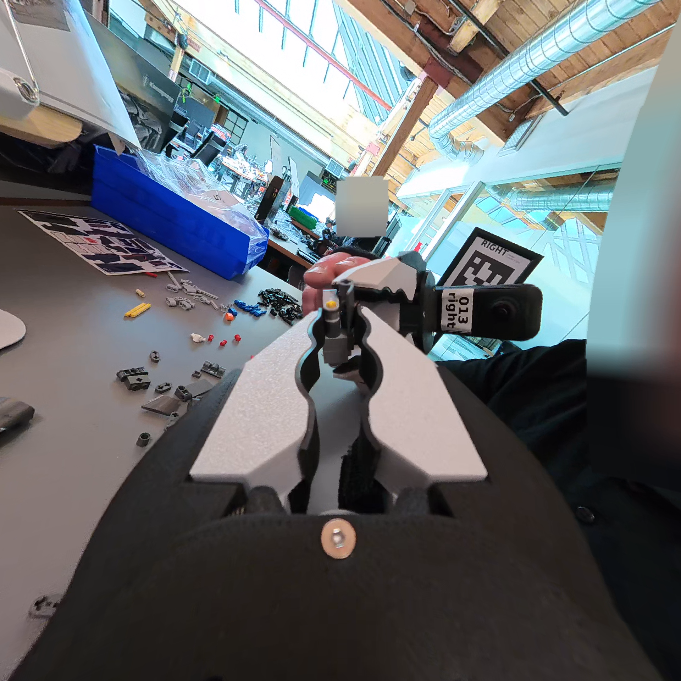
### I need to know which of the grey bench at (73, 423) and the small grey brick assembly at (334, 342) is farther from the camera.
The grey bench

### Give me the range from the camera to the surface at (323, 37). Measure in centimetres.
451.6 centimetres

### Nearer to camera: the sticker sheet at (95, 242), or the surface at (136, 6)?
The sticker sheet at (95, 242)

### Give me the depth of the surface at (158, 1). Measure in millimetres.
4808 millimetres

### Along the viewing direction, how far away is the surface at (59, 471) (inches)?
7.0 inches

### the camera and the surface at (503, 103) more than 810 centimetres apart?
No

